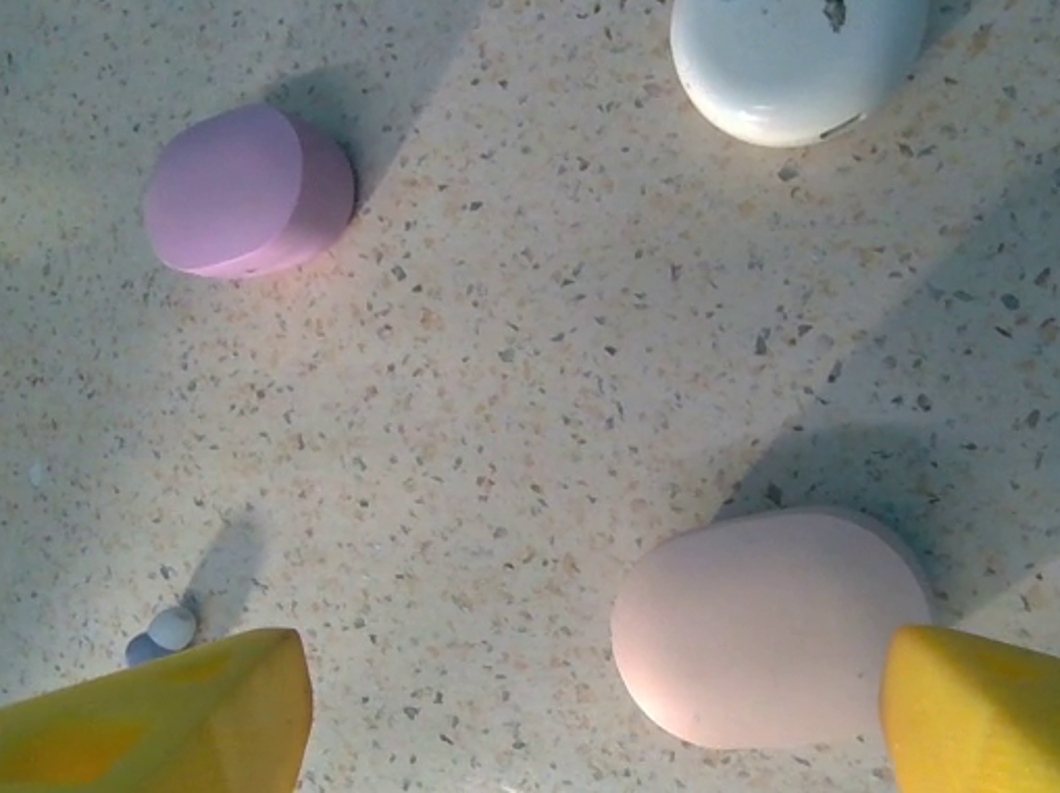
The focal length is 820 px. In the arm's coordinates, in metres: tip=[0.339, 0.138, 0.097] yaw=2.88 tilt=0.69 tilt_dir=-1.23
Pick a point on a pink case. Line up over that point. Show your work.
Pink case: pixel (767, 627)
Spot straight below the gripper: (733, 587)
Offset right in the image: about 0.006 m
Offset up in the image: about -0.007 m
Image right, in the arm's axes = (cos(yaw), sin(yaw)) = (cos(2.88), sin(2.88)) = (-0.966, 0.259)
Image up, in the arm's axes = (-sin(yaw), cos(yaw)) = (-0.259, -0.966)
Move = offset right * image right + offset up * image up = 0.006 * (-0.966, 0.259) + (-0.007) * (-0.259, -0.966) = (-0.004, 0.008) m
Goal = tip + move = (0.339, 0.138) + (-0.004, 0.008) = (0.335, 0.146) m
Distance to move = sqrt((-0.004)^2 + 0.008^2) = 0.009 m
Lined up to begin with (within 0.02 m)? 0.009 < 0.02, so yes
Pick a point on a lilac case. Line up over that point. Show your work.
Lilac case: pixel (246, 190)
Spot straight below the gripper: (733, 587)
Offset right in the image: about -0.122 m
Offset up in the image: about 0.091 m
Image right, in the arm's axes = (cos(yaw), sin(yaw)) = (cos(2.88), sin(2.88)) = (-0.966, 0.259)
Image up, in the arm's axes = (-sin(yaw), cos(yaw)) = (-0.259, -0.966)
Move = offset right * image right + offset up * image up = -0.122 * (-0.966, 0.259) + 0.091 * (-0.259, -0.966) = (0.094, -0.120) m
Goal = tip + move = (0.339, 0.138) + (0.094, -0.120) = (0.433, 0.018) m
Distance to move = sqrt(0.094^2 + (-0.120)^2) = 0.152 m
Lined up to begin with (within 0.02 m)? 0.152 >= 0.02, so no
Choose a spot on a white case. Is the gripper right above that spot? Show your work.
White case: pixel (802, 11)
Spot straight below the gripper: (733, 587)
Offset right in the image: about 0.016 m
Offset up in the image: about 0.107 m
Image right, in the arm's axes = (cos(yaw), sin(yaw)) = (cos(2.88), sin(2.88)) = (-0.966, 0.259)
Image up, in the arm's axes = (-sin(yaw), cos(yaw)) = (-0.259, -0.966)
Move = offset right * image right + offset up * image up = 0.016 * (-0.966, 0.259) + 0.107 * (-0.259, -0.966) = (-0.043, -0.099) m
Goal = tip + move = (0.339, 0.138) + (-0.043, -0.099) = (0.296, 0.039) m
Distance to move = sqrt((-0.043)^2 + (-0.099)^2) = 0.108 m
Lined up (within 0.02 m)? 0.108 >= 0.02, so no
